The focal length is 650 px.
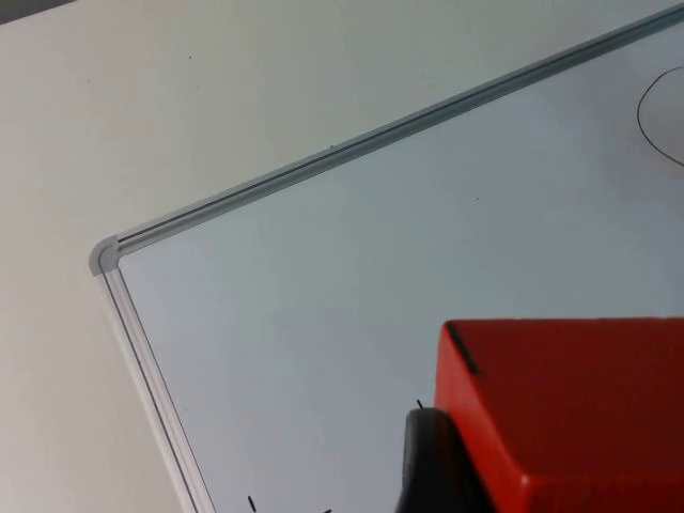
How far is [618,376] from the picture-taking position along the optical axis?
99mm

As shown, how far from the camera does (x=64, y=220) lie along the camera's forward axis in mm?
484

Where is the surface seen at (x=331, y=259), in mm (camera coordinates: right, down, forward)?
(-10, -7, 472)

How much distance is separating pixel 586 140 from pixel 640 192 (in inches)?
2.29

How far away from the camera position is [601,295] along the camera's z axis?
1.531 ft

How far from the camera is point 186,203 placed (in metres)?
0.49

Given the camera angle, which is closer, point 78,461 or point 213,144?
point 78,461

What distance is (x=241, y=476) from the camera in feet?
1.35

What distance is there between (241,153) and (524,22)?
0.27m

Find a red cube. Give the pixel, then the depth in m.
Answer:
(565,410), 0.091 m

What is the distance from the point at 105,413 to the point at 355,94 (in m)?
0.31

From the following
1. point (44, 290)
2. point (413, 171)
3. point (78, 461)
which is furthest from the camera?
point (413, 171)

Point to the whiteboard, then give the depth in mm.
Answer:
(352, 268), 469 mm

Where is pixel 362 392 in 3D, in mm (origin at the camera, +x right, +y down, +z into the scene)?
(11, 82, 434)

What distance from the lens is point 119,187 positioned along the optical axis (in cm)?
49.6

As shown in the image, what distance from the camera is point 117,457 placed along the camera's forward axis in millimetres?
418

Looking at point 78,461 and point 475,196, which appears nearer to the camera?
point 78,461

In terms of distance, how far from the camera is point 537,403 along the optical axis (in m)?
0.09

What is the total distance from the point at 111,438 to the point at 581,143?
0.40 meters
